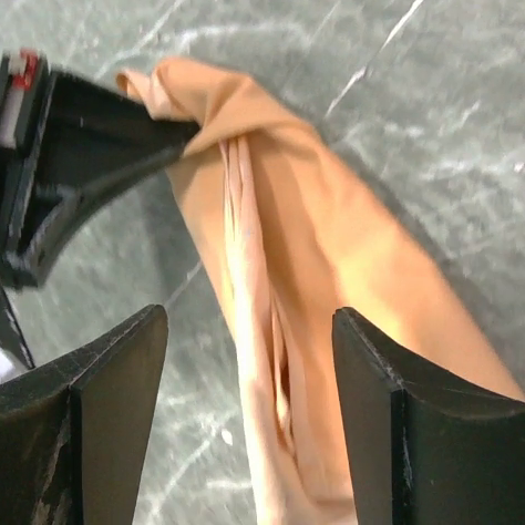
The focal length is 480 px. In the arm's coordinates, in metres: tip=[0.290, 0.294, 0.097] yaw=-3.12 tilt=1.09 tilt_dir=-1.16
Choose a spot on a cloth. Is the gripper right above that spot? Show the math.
Cloth: pixel (306, 248)
Going straight down, the gripper lands at: (367, 312)
Error right in the image ≈ -0.026 m
Error up in the image ≈ 0.030 m
Image right, in the arm's axes = (cos(yaw), sin(yaw)) = (cos(-3.12), sin(-3.12)) = (-1.000, -0.022)
Image up, in the arm's axes = (-sin(yaw), cos(yaw)) = (0.022, -1.000)
Move = error right × image right + error up × image up = -0.026 × (-1.000, -0.022) + 0.030 × (0.022, -1.000) = (0.027, -0.029) m
Goal = tip + move = (0.290, 0.294) + (0.027, -0.029) = (0.317, 0.265) m
Length of the move = √(0.027² + (-0.029)²) = 0.040 m
Lined up (within 0.02 m)? 0.040 ≥ 0.02, so no
